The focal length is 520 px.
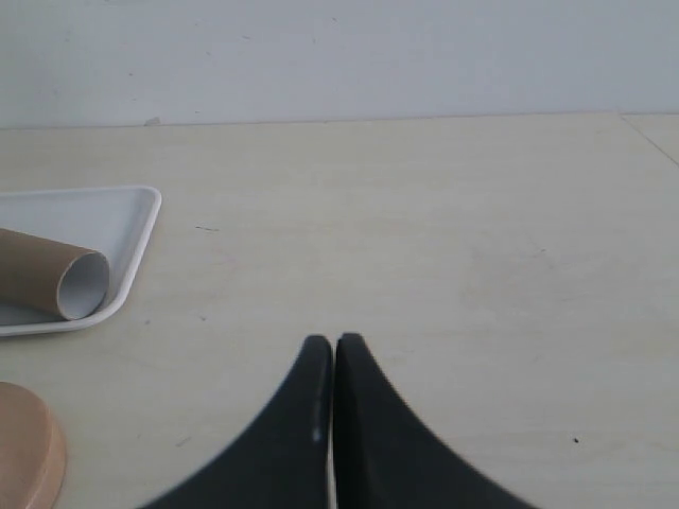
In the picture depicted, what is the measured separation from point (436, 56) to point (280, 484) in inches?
24.45

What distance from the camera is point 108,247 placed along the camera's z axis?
45.4 cm

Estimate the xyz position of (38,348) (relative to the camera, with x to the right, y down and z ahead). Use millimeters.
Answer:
(-206, 79, 364)

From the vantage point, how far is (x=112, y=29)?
1.968ft

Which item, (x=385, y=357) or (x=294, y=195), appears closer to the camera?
(x=385, y=357)

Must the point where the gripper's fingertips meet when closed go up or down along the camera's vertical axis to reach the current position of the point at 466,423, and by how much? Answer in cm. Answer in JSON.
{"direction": "down", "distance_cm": 7.8}

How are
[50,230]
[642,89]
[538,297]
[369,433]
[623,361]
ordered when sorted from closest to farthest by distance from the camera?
[369,433] → [623,361] → [538,297] → [50,230] → [642,89]

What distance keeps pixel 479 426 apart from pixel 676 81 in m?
0.561

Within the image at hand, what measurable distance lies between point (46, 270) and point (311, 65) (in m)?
0.388

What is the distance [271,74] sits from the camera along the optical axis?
633mm

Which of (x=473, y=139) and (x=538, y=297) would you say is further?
(x=473, y=139)

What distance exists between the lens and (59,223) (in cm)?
48.5

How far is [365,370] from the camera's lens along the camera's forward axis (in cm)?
9.8

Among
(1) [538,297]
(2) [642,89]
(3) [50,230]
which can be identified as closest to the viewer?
(1) [538,297]

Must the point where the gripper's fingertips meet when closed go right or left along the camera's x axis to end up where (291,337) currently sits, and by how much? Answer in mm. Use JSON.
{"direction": "left", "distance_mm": 32}

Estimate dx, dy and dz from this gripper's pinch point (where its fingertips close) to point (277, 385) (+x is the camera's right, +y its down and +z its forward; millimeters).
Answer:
(-38, 64, 210)

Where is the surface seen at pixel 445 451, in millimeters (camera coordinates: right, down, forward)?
(15, 30, 74)

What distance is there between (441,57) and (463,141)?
105 mm

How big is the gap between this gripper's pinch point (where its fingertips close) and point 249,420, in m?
0.211

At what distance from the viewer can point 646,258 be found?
1.392ft

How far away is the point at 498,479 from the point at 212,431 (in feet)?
0.524

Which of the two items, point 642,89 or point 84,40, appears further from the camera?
point 642,89

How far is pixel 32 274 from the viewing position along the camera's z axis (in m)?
0.362

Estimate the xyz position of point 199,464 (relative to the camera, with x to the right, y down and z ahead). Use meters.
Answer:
(-0.075, 0.127, 0.288)

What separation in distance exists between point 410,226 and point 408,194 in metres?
0.057

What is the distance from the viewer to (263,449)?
0.072m

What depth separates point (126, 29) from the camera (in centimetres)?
59.9
